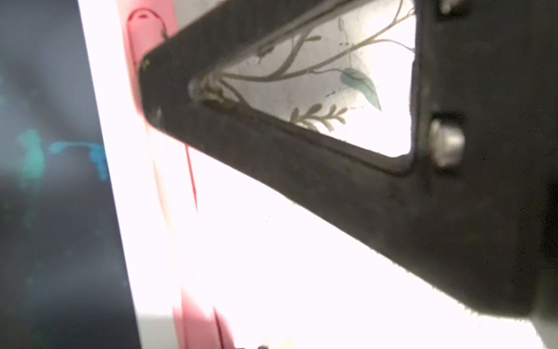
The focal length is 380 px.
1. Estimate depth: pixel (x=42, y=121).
Somewhere near 76 millimeters.
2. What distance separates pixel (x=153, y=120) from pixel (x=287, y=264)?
Just about 61 millimeters.
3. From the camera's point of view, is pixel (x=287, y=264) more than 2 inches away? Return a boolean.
True
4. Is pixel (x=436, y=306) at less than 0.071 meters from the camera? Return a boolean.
False
